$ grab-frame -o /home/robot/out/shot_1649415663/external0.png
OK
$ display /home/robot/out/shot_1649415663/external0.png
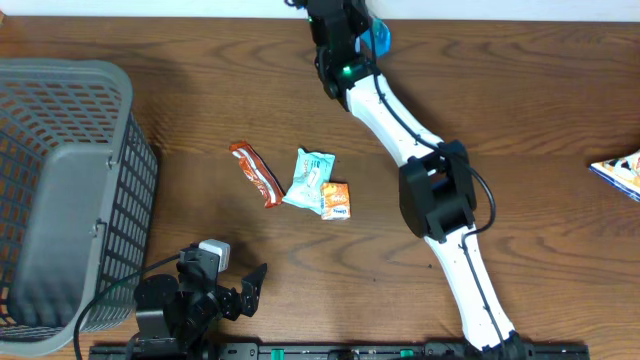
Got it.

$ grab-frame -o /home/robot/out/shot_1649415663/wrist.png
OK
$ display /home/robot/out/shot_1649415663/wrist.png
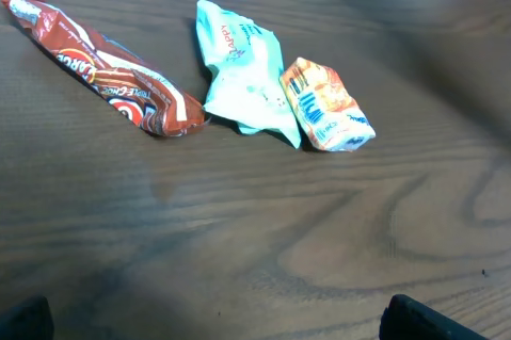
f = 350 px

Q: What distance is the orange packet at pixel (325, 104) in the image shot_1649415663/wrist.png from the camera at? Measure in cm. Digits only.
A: 25.4
